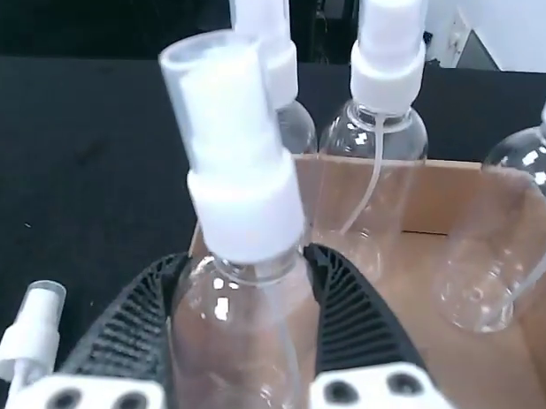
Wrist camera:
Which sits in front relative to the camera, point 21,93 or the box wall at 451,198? box wall at 451,198
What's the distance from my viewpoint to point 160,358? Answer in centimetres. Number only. 8.7
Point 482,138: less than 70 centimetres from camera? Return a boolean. True
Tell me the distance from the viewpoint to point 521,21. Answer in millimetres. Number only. 913
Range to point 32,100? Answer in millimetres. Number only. 306
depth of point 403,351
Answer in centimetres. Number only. 8.7
